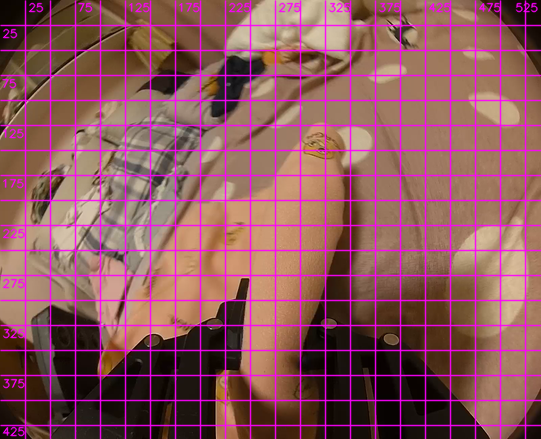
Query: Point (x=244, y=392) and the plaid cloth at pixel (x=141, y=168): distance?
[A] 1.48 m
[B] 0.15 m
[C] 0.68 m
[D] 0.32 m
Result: [C] 0.68 m
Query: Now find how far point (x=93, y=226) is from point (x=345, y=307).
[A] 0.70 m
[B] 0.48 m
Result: [A] 0.70 m
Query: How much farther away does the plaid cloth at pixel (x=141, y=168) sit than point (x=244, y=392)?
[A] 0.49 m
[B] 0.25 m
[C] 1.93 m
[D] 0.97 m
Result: [A] 0.49 m
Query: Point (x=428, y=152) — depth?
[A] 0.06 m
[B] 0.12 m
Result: [B] 0.12 m
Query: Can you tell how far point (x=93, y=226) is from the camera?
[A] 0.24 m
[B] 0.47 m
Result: [B] 0.47 m
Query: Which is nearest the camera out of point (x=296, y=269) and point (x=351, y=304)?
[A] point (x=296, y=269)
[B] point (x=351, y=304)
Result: [A] point (x=296, y=269)
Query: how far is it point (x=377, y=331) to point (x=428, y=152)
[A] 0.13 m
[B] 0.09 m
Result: [A] 0.13 m
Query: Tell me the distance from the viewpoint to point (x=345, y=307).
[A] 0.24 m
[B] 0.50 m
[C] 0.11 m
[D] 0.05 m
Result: [C] 0.11 m
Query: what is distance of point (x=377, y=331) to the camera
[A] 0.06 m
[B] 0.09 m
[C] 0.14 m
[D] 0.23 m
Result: [B] 0.09 m
